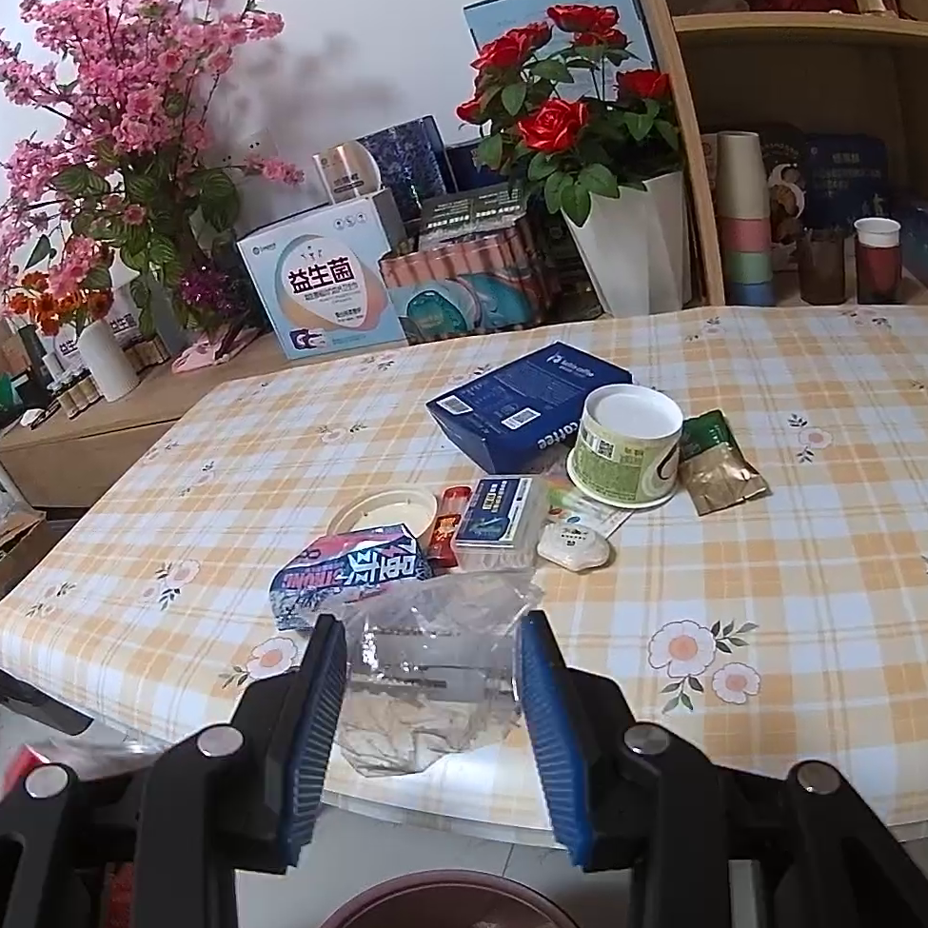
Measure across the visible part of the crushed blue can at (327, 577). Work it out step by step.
Actual size ≈ 11.7 cm
Edge pixels: (270, 604), (417, 537)
Apparent size = √((417 - 270)² + (604 - 537)²) = 162 px
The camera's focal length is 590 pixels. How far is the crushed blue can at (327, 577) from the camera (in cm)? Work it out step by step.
Distance from the camera = focal length × actual size / apparent size = 590 × 11.7 / 162 = 42.6 cm
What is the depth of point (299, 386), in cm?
80.9
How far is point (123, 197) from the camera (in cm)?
101.3
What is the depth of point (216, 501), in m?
0.607
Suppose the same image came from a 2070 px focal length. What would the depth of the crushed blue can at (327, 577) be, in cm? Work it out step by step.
Distance from the camera = focal length × actual size / apparent size = 2070 × 11.7 / 162 = 149.5 cm
